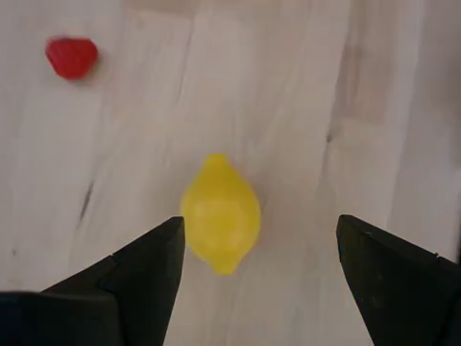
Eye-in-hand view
lateral correction for the yellow lemon at (221,215) ... Left 0.5 inches
forward gripper travel left to the yellow lemon at (221,215) ... 1.5 inches
